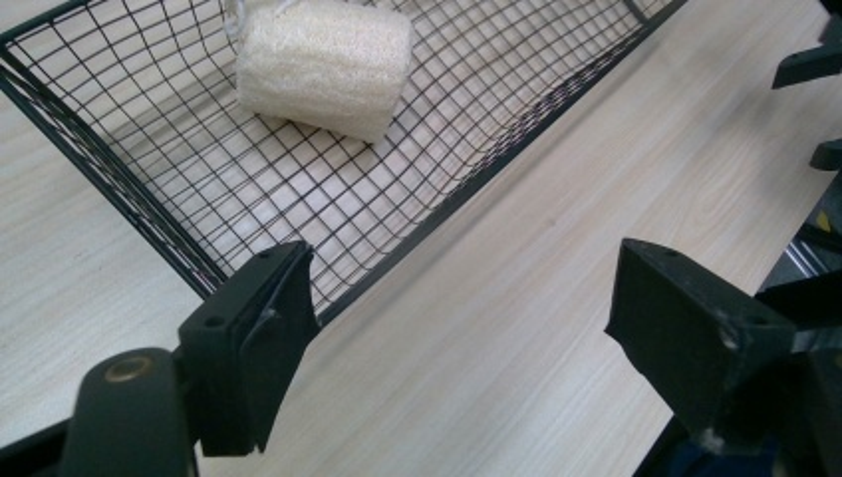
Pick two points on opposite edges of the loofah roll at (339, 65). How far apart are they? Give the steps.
Actual size ~ 7.5 cm
Endpoints: (240, 39), (403, 82)
Size in pixels = sqrt((403 - 240)**2 + (82 - 39)**2) = 169 px
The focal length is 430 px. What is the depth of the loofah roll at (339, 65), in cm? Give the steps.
Depth = focal length * actual size / size in pixels = 430 * 7.5 / 169 = 19.1 cm
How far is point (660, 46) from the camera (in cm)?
34.3
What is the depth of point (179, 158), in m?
0.223
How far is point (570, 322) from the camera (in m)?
0.276
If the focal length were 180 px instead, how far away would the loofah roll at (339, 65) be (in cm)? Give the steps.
Depth = focal length * actual size / size in pixels = 180 * 7.5 / 169 = 8.0 cm
